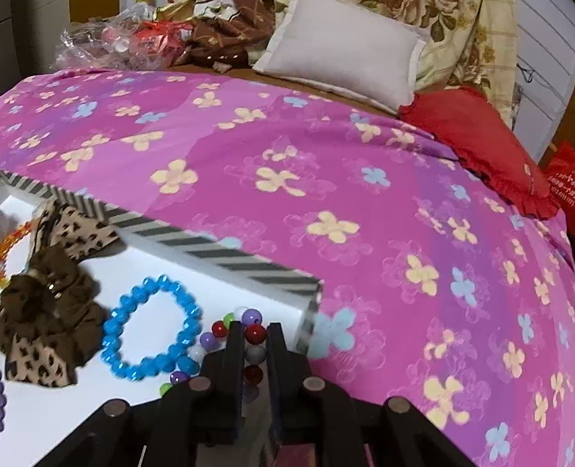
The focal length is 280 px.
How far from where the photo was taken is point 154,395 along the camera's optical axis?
11.4 cm

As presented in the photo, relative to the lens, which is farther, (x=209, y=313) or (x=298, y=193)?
(x=298, y=193)

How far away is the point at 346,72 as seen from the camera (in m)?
0.58

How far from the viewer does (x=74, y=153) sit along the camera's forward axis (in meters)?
0.22

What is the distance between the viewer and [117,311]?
0.13 m

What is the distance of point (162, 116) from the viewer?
1.050ft

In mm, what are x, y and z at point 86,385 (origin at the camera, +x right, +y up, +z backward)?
(-110, -84, -105)

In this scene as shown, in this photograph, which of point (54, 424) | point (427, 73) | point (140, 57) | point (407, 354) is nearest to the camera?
point (54, 424)

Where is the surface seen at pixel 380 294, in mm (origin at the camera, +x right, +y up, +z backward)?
(70, -43, -193)

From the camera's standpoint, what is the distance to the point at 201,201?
0.22 metres

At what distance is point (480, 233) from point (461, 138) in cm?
25.9

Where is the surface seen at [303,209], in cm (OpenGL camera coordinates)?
(1.4, 2.1, -23.7)

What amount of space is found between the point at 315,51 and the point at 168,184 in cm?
57.1

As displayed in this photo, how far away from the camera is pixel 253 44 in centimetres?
60.0

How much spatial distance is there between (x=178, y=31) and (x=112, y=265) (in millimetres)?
761

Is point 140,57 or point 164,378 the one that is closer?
point 164,378

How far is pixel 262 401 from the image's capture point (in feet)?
0.41

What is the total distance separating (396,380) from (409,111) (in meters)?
0.59

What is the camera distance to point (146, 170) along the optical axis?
227 mm

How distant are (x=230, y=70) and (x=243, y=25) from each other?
0.468 feet

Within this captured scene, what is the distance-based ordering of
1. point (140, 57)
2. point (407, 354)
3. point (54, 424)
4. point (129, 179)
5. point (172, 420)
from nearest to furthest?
point (172, 420) < point (54, 424) < point (407, 354) < point (129, 179) < point (140, 57)

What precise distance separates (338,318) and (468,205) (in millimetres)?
284
